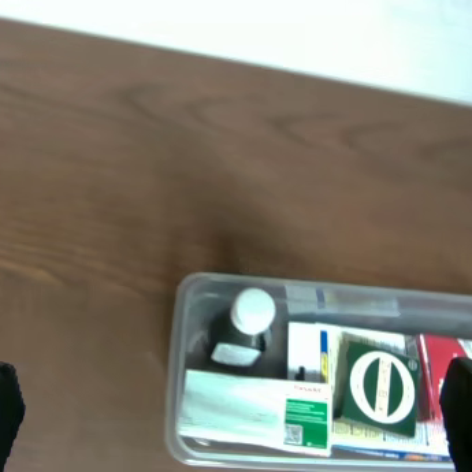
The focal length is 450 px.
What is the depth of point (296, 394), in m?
0.356
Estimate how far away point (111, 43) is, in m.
0.582
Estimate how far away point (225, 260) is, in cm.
46.0
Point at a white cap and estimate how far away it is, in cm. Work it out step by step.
Position in the image: (252, 313)
Opposite edges: (243, 331), (263, 290)
Apparent span = √((263 - 243)² + (331 - 290)²) = 46 px
True span ≈ 3.2 cm
Depth = focal length × true span / apparent span = 450 × 3.2 / 46 = 31.3 cm
